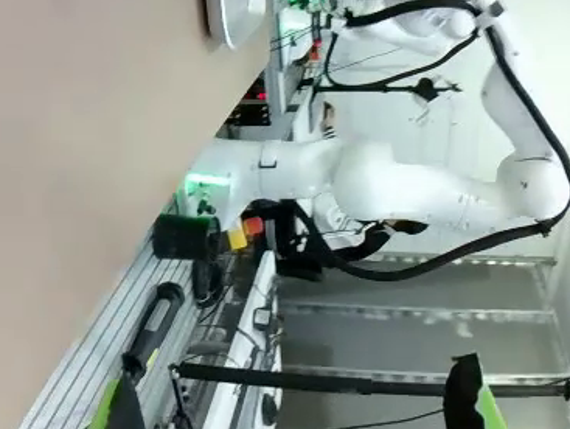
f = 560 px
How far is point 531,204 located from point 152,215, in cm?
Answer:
roughly 68.2 cm
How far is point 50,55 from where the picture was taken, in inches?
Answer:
roughly 14.3 in
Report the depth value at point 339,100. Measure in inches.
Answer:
roughly 142.4 in
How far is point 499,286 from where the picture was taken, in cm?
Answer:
roughly 407.5 cm
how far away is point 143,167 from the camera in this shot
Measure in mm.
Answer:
roughly 542 mm
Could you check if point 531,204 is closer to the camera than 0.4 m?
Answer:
no
